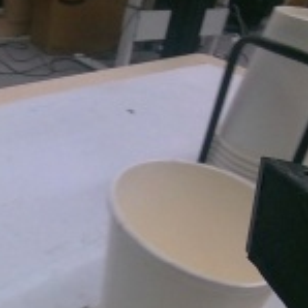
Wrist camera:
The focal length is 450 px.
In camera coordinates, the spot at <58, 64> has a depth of 250.3 centimeters.
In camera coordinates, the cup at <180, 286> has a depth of 14.9 centimeters.
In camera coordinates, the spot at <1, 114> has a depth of 41.4 centimeters.
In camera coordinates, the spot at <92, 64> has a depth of 255.0 centimeters.
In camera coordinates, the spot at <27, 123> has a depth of 41.3 centimeters.
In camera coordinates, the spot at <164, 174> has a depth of 20.3 centimeters.
